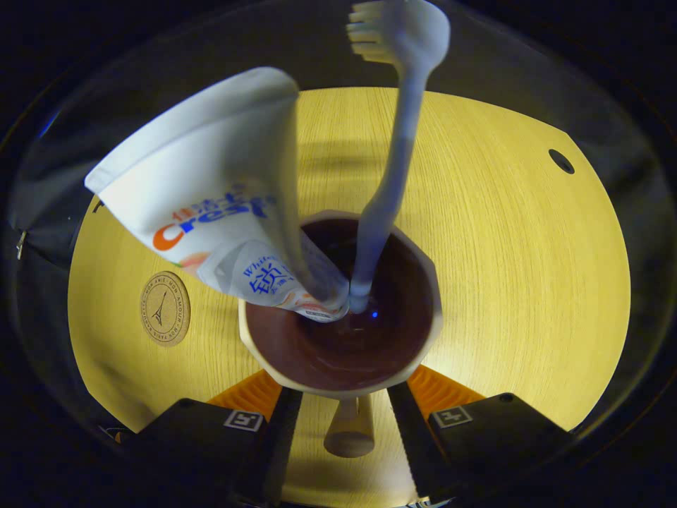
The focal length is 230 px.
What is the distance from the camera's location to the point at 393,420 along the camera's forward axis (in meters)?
0.14

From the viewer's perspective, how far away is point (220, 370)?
16.6 centimetres

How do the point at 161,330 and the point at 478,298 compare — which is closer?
the point at 478,298

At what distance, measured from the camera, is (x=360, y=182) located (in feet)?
0.68

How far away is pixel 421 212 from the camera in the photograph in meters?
0.19

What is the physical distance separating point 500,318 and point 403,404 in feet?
0.44

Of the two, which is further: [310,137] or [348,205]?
[310,137]

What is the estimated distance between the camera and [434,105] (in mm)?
236

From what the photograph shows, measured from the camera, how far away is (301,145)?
23.2 centimetres

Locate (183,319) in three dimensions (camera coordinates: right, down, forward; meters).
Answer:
(-0.161, 0.076, 0.184)

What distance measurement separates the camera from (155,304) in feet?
0.64

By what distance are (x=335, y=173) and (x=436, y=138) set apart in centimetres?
13.2

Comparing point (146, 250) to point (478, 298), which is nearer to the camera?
point (478, 298)

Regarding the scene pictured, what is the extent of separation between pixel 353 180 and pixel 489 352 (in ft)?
0.71

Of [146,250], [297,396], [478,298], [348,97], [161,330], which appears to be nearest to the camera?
[297,396]

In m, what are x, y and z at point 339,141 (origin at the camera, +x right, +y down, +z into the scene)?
(0.001, -0.144, 0.227)

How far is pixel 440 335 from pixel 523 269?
109mm

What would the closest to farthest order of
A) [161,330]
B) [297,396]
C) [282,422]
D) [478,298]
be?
[282,422] < [297,396] < [478,298] < [161,330]

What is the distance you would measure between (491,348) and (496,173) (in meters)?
0.20

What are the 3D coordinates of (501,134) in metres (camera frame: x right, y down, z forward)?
(0.226, -0.191, 0.210)

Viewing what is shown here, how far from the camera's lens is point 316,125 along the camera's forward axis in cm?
24.0

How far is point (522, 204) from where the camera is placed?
0.586 ft

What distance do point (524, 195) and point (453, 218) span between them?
0.11 m
